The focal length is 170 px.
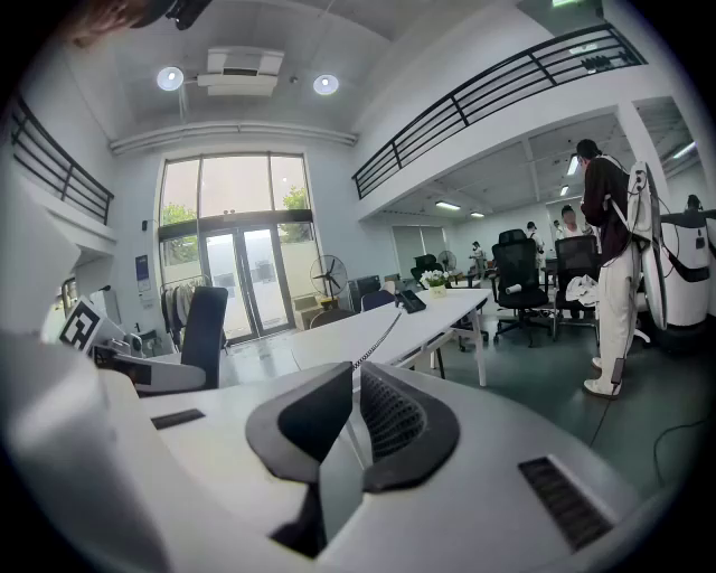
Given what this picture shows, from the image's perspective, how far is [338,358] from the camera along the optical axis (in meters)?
0.553

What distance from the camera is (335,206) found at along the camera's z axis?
397.5 cm

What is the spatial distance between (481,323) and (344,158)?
5062mm

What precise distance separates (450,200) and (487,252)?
221.0 centimetres

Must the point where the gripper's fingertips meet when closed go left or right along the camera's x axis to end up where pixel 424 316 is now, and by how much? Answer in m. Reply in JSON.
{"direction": "right", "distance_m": 0.332}

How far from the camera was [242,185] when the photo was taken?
3.087 metres

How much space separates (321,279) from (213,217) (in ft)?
8.882

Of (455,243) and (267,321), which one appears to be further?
(455,243)

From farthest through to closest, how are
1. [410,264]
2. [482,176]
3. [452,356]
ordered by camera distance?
[410,264], [482,176], [452,356]

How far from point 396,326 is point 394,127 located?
13.420 feet

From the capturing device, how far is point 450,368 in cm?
132.6

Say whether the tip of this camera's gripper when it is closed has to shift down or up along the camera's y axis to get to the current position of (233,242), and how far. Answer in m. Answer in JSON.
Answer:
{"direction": "up", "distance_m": 0.863}

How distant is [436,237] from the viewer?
590.9 centimetres

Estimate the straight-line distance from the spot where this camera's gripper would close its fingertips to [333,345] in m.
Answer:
0.625

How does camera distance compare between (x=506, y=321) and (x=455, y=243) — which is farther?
(x=455, y=243)

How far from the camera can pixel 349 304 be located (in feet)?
12.161

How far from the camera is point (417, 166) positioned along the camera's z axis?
252.6cm

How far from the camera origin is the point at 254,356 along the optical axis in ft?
7.796

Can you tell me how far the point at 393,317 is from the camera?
0.894 metres

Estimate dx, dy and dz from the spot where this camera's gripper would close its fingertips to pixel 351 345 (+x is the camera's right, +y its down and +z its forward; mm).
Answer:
(-22, 204, 549)

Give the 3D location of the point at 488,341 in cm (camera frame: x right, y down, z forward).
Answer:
(140.8, 66.2, 153.3)

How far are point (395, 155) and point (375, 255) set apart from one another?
245.5 cm

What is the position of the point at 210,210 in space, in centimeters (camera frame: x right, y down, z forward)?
(-309.7, -147.1, 272.8)

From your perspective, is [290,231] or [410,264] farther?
[410,264]

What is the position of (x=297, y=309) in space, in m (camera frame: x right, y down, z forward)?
(-1.213, 0.550, 3.182)

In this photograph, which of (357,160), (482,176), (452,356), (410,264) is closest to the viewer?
(452,356)

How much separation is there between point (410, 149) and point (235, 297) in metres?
4.528
